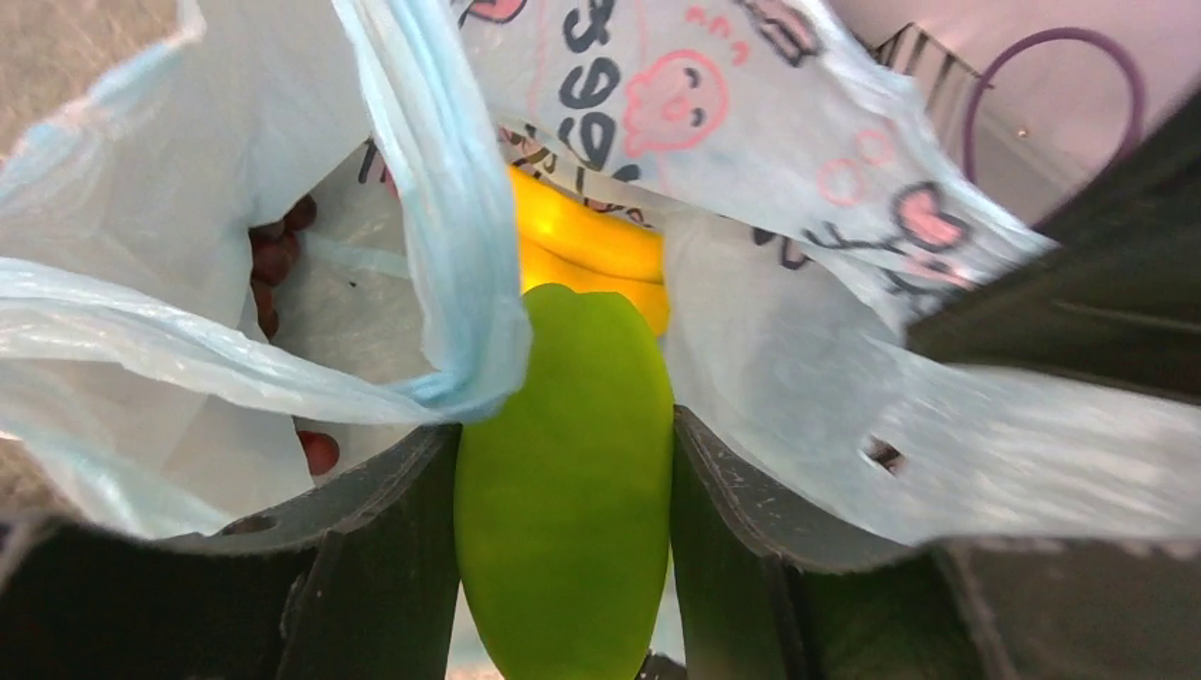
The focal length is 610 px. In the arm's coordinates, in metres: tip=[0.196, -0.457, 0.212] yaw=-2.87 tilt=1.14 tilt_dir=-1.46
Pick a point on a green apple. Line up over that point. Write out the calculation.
Green apple: pixel (567, 496)
Going straight down, the gripper lands at: (573, 415)
Offset right in the picture ≈ -0.009 m
Offset up in the picture ≈ -0.019 m
Picture right, in the arm's axes = (cos(yaw), sin(yaw)) = (cos(-2.87), sin(-2.87)) = (-0.963, -0.268)
Picture up, in the arm's axes = (-sin(yaw), cos(yaw)) = (0.268, -0.963)
Move = offset right × picture right + offset up × picture up = -0.009 × (-0.963, -0.268) + (-0.019) × (0.268, -0.963) = (0.004, 0.021) m
Target = tip + move = (0.196, -0.457) + (0.004, 0.021) = (0.200, -0.436) m
Length of the move = √(0.004² + 0.021²) = 0.021 m
Already lined up (within 0.02 m)? 0.021 ≥ 0.02, so no
